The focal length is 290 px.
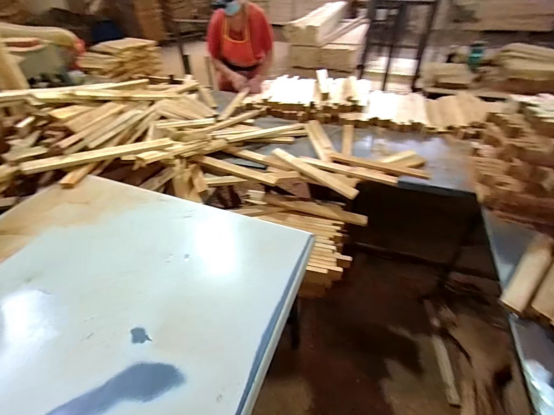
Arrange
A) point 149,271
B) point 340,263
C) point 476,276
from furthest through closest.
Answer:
point 476,276 → point 340,263 → point 149,271

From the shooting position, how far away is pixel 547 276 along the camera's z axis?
3.115ft

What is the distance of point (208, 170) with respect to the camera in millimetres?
1446

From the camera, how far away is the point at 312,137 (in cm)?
167.4

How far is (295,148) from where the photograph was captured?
161.8 cm

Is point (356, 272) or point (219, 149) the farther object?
point (356, 272)

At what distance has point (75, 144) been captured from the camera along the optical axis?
1045 millimetres

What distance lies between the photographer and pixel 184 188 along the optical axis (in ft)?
4.22

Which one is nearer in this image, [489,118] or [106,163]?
[106,163]

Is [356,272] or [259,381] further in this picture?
[356,272]

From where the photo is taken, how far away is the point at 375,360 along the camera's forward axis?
54.29 inches

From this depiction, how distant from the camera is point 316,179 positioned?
1.33 meters

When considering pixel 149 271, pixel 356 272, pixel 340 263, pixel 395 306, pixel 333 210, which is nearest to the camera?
pixel 149 271

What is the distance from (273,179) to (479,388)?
1.16m

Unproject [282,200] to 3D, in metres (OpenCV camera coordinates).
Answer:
(0.029, -0.032, 1.393)

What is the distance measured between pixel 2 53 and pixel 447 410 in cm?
273.4

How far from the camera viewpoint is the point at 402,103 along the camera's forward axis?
1.73m

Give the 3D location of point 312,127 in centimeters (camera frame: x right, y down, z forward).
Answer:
(21.4, -48.1, 172.5)

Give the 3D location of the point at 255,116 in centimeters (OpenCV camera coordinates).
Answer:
(-14.0, -58.5, 185.1)

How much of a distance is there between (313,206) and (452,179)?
747mm

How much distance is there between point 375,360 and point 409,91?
1.92m

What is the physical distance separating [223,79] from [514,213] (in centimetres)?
206.5

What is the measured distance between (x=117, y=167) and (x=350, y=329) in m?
1.33
